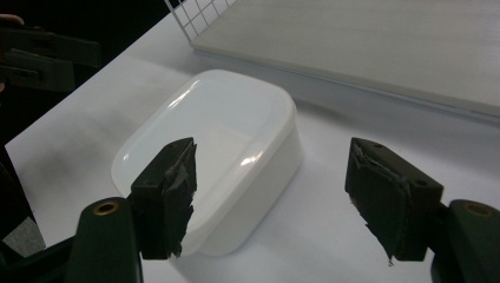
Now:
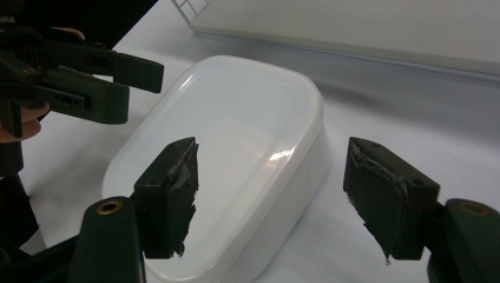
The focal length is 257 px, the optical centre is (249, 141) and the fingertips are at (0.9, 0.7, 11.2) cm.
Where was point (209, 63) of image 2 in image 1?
[206, 75]
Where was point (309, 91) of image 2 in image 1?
[285, 101]
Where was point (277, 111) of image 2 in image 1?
[258, 116]
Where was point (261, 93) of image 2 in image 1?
[247, 102]
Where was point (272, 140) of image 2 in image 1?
[251, 140]
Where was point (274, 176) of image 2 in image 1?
[247, 168]
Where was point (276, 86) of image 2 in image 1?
[260, 96]
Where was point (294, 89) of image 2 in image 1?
[273, 99]
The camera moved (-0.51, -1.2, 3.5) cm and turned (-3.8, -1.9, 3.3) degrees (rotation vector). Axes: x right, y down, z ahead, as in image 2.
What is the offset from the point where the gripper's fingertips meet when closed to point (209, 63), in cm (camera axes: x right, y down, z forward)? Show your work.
In image 1: (206, 75)
Lens distortion: small
Without the rotation = (206, 75) rotated by (3.8, 1.9, -3.3) degrees = (210, 59)
Disparity in y = 59 - 63 = -4 px, too small to triangulate
Depth by eye ~ 18.1 cm
Right of the camera = (x - centre x) * depth / focal length = (209 - 249) * 18.1 / 257 = -2.8 cm
Down from the camera = (y - centre y) * depth / focal length = (63 - 141) * 18.1 / 257 = -5.5 cm
Offset = (right, down, depth) - fingertips = (-2.8, -5.5, 18.1) - (0.9, 0.7, 11.2) = (-3.7, -6.2, 6.9) cm
Between the fingers? no
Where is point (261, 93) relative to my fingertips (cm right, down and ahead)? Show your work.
In image 1: (247, 102)
Lens distortion: small
Without the rotation = (247, 102) rotated by (3.8, 1.9, -3.3) degrees = (253, 84)
Disparity in y = 84 - 93 = -9 px, too small to triangulate
Depth by eye ~ 14.5 cm
Right of the camera = (x - centre x) * depth / focal length = (261 - 249) * 14.5 / 257 = 0.7 cm
Down from the camera = (y - centre y) * depth / focal length = (93 - 141) * 14.5 / 257 = -2.7 cm
Offset = (right, down, depth) - fingertips = (0.7, -2.7, 14.5) - (0.9, 0.7, 11.2) = (-0.2, -3.4, 3.3) cm
Between the fingers? no
